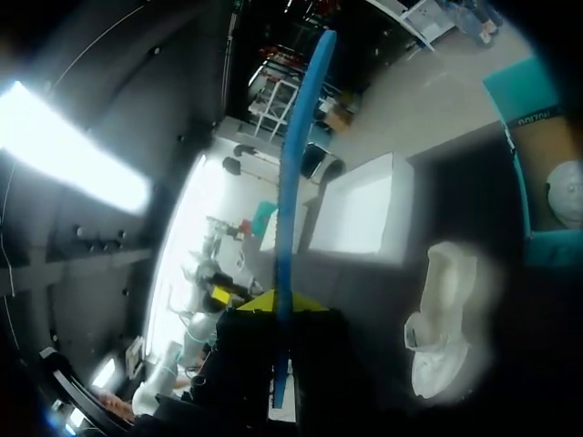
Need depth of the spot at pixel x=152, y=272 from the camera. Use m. The estimated depth of the spot at pixel x=152, y=272 from the camera is 3.919m.
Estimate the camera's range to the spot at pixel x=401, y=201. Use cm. The camera is separated from the spot at pixel x=401, y=201 by 42.4cm.
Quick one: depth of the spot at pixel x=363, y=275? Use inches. The camera sees the spot at pixel x=363, y=275 at a depth of 21.0in.
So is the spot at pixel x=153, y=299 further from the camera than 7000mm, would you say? No.
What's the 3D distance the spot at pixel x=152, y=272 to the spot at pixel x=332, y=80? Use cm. Measured in 3D, the distance from the spot at pixel x=152, y=272 to the spot at pixel x=332, y=80 is 583.1cm.
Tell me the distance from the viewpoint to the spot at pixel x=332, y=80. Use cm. In camera coordinates, the spot at pixel x=332, y=80 has a depth of 270.9cm.
